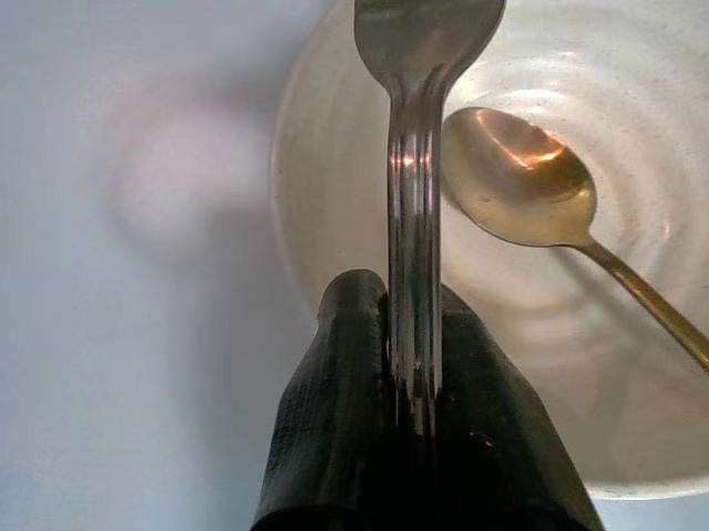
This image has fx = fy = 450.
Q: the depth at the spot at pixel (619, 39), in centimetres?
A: approx. 14.3 cm
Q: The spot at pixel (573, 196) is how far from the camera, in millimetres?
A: approx. 141 mm
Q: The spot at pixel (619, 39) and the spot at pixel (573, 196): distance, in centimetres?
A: approx. 5.3 cm
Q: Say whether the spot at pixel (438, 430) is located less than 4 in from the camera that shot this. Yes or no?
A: yes
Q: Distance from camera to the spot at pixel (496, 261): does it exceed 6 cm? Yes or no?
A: yes
